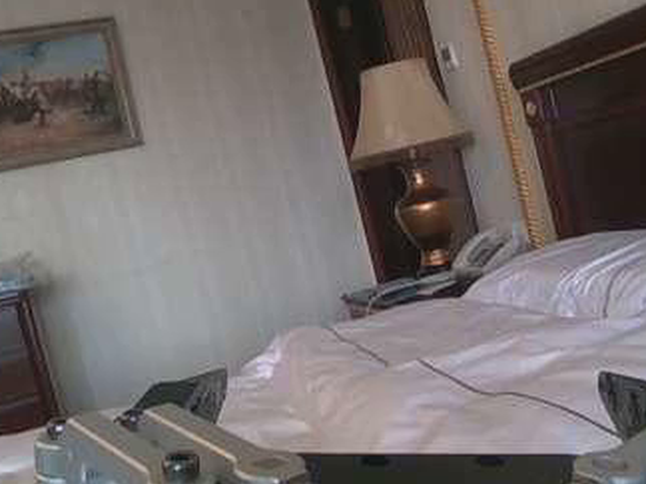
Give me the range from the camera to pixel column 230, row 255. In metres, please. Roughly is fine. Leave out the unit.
3.8

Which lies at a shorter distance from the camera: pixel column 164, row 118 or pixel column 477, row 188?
pixel column 477, row 188

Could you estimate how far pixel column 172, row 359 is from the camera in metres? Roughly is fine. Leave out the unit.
3.7

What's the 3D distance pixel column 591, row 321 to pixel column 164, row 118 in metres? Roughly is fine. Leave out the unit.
3.0

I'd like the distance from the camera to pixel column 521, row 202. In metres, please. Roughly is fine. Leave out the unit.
2.5

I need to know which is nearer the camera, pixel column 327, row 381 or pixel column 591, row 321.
pixel column 591, row 321

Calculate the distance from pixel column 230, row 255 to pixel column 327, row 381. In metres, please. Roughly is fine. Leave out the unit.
2.6

